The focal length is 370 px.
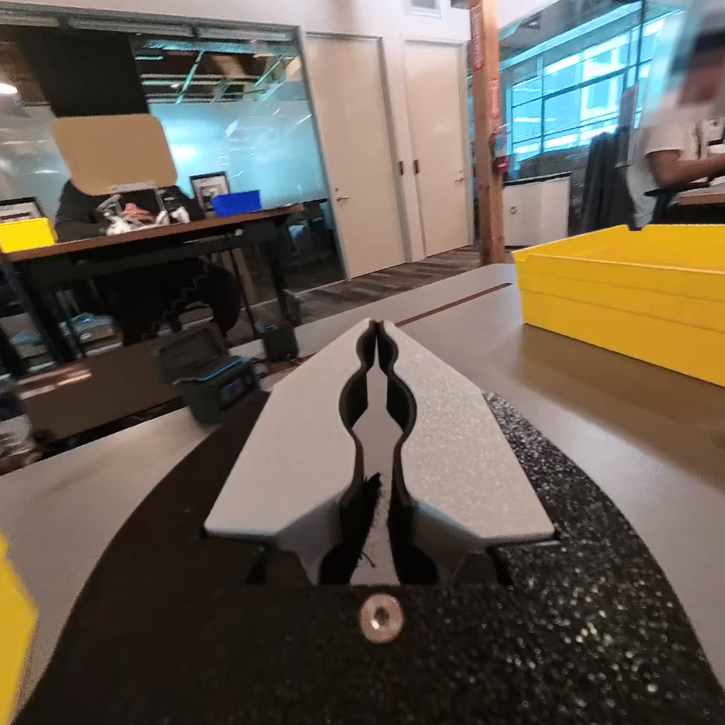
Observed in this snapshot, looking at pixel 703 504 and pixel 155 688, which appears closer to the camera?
pixel 155 688

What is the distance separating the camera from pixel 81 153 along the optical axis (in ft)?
4.27

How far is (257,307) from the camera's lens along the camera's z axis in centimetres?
392.9

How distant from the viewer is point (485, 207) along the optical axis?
359.0 cm

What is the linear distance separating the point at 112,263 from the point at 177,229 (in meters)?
0.27

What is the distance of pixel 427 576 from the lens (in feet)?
0.69

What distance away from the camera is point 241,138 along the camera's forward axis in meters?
3.56

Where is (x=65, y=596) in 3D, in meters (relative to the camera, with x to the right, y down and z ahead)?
(-0.186, 0.147, 0.242)

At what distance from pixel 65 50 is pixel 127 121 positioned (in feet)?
0.72

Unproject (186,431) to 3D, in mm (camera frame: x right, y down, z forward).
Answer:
(-191, 74, 412)

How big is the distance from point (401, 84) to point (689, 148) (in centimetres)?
342.4

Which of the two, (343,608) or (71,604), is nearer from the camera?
(343,608)

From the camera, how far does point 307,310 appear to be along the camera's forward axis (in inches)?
135.38

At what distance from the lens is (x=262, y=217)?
1663mm

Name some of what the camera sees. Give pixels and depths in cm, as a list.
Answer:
- yellow bin [662, 301]: 33.1 cm
- grey table [605, 421]: 30.2 cm

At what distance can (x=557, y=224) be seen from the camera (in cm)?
424.5

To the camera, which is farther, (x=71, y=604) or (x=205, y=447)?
(x=71, y=604)

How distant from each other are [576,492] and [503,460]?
0.046 ft
